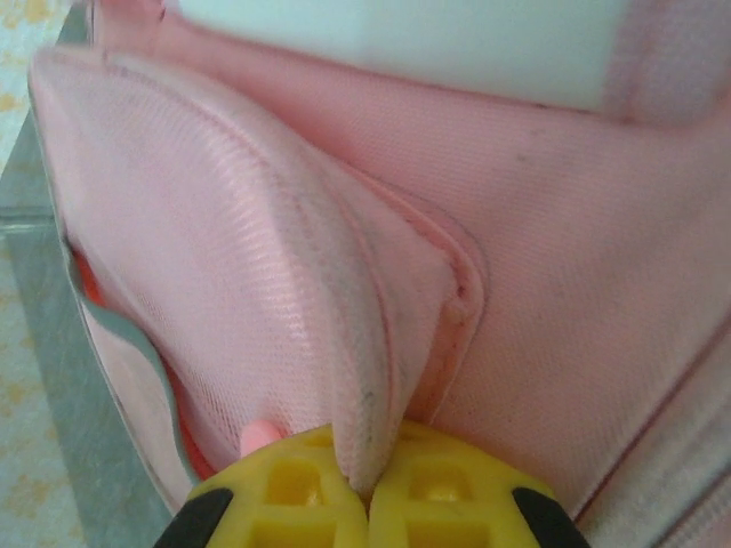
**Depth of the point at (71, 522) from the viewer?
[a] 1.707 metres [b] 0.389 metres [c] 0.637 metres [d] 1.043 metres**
[c] 0.637 metres

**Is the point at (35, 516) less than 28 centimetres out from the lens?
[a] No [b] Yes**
[a] No

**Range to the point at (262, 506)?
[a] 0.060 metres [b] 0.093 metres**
[a] 0.060 metres

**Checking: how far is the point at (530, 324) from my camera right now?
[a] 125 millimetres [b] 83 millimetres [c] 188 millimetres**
[b] 83 millimetres

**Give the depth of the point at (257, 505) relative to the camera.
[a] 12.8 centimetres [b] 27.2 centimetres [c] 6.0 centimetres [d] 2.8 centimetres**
[c] 6.0 centimetres

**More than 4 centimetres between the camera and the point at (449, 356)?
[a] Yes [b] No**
[a] Yes

